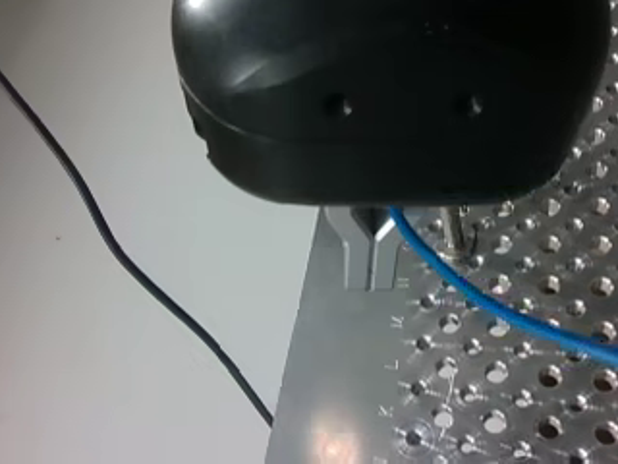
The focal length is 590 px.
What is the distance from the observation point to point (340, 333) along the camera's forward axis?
10.48 inches

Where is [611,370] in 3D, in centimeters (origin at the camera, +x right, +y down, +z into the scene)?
(11.7, 5.3, 22.2)

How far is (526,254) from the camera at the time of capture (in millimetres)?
258

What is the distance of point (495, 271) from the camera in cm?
25.8

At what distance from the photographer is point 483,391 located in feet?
0.765

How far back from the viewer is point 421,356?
0.249m

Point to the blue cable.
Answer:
(530, 323)

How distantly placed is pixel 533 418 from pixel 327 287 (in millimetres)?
108

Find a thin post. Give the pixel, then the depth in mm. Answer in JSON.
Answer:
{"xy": [460, 231], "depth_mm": 260}

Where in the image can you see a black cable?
(105, 232)

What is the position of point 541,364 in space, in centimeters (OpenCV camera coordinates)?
(9.3, 5.3, 23.2)

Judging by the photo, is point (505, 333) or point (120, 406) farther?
point (120, 406)

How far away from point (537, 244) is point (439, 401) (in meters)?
0.083

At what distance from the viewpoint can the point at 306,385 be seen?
0.258m

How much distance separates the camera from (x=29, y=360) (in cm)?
78.5

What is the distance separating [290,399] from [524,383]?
98 mm

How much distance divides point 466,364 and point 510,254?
55 mm

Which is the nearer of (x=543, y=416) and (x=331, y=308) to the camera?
(x=543, y=416)

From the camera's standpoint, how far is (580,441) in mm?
213
